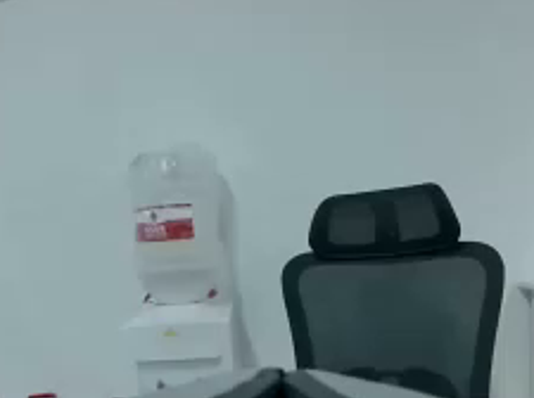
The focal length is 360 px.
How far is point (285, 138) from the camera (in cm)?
129.8
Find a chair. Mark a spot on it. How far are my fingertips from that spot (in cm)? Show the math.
Where the fingertips would meet: pixel (253, 361), depth ≈ 10.7 cm
Chair: pixel (395, 297), depth ≈ 80.5 cm
Forward = object depth - fingertip depth = 80.5 - 10.7 = 69.8 cm
Right of the fingertips ≈ 28.8 cm
Down from the fingertips ≈ 19.4 cm
Distance = √(forward² + right² + down²) = √(69.8² + 28.8² + 19.4²) = 78.0 cm
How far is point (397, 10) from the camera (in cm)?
138.9
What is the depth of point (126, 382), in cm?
116.0
